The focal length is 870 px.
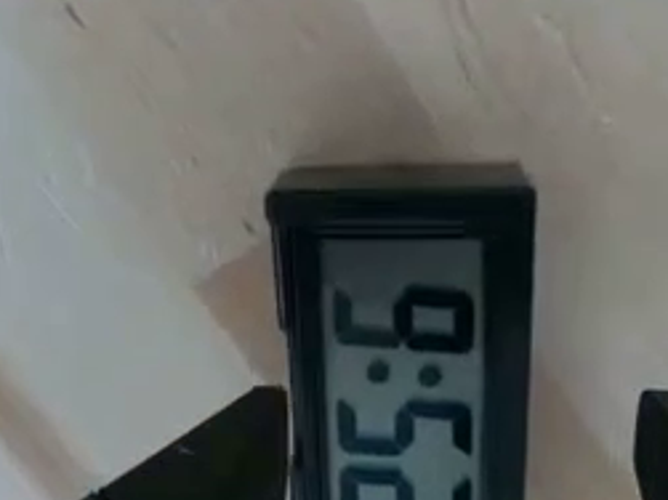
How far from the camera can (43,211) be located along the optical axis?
12.5cm

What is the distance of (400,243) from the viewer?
0.351 feet

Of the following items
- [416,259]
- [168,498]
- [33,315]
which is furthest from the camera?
[33,315]

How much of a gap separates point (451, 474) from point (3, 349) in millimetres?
69

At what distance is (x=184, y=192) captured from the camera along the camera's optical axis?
0.122 metres

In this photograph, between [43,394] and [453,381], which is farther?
[43,394]

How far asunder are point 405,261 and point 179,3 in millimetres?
44

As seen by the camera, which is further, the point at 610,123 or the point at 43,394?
the point at 43,394

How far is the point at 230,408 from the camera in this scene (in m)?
0.099

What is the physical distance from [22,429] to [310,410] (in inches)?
1.97

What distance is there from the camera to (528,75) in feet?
0.367

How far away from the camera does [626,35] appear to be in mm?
109

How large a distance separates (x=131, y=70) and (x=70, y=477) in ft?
0.215

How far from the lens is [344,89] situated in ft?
0.377

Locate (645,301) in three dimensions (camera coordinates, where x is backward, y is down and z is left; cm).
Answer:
(-12.0, 0.7, -4.4)

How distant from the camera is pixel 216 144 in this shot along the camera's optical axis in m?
0.119

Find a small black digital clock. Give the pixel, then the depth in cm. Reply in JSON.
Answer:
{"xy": [405, 381], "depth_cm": 11.4}

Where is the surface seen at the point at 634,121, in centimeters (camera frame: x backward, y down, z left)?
(-11.2, -1.7, -4.0)
